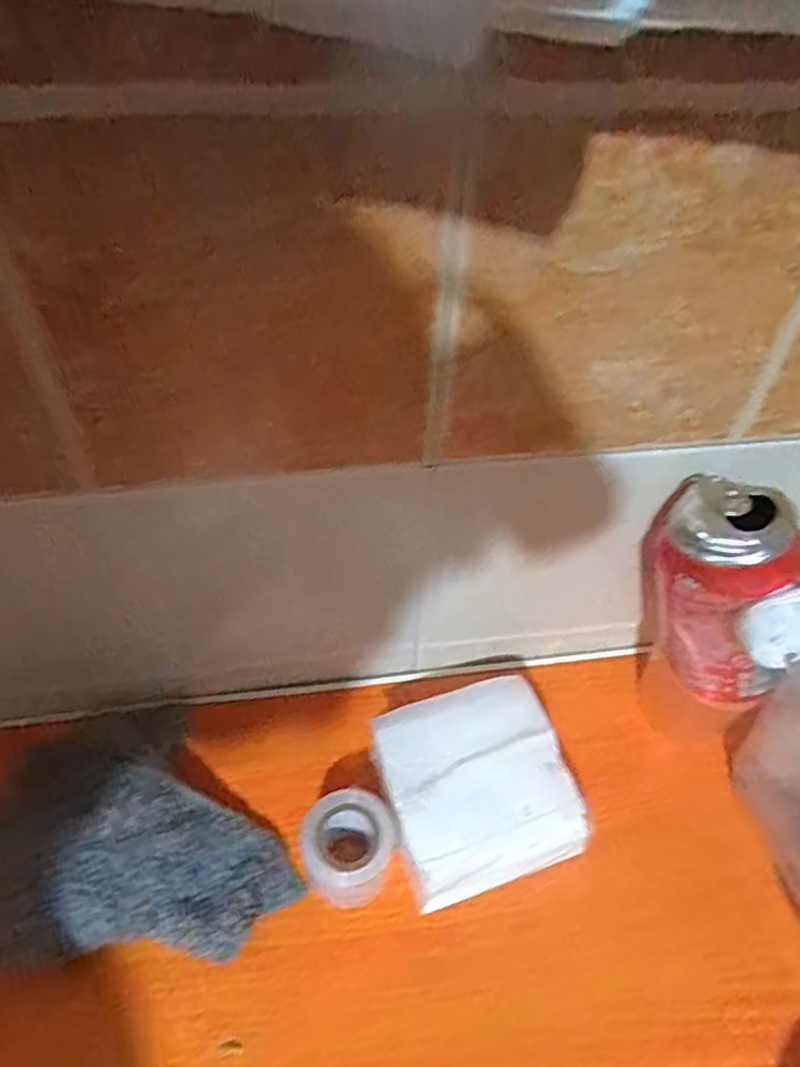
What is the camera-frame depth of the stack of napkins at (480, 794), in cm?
37.4
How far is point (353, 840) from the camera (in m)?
0.33
